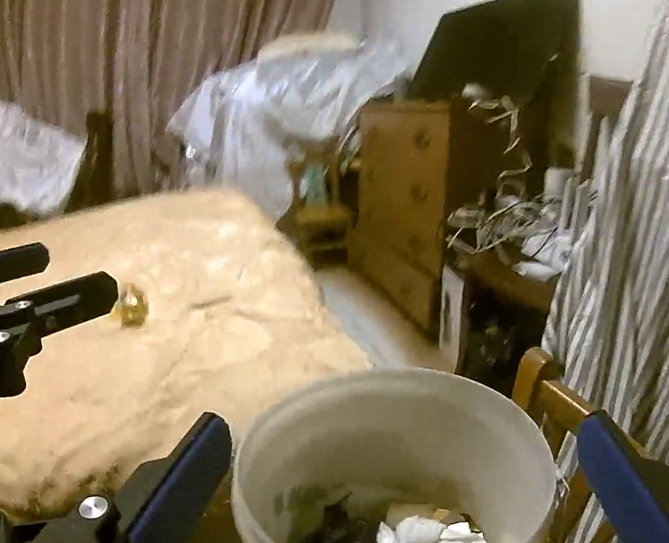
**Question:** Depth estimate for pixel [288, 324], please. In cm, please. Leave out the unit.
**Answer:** 61.8

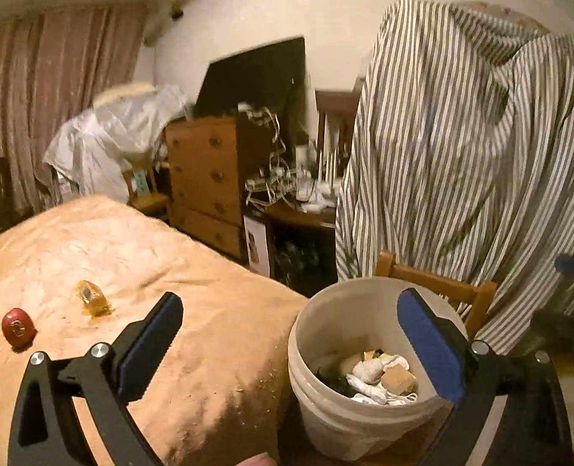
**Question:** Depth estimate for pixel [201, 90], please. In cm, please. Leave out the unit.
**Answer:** 178.6

